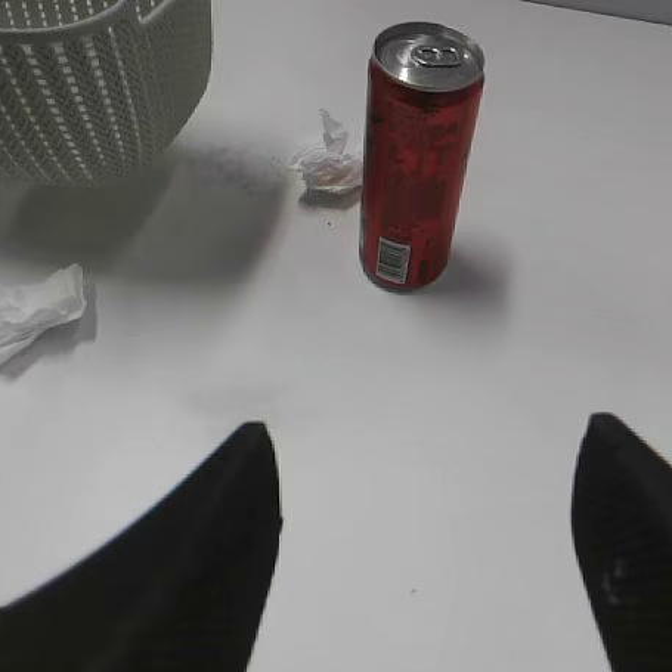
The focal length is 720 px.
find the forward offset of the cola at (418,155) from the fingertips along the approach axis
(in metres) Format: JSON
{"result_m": 0.262}

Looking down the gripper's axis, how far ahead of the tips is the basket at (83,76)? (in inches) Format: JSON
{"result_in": 9.8}

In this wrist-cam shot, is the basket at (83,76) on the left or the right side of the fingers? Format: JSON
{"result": "left"}

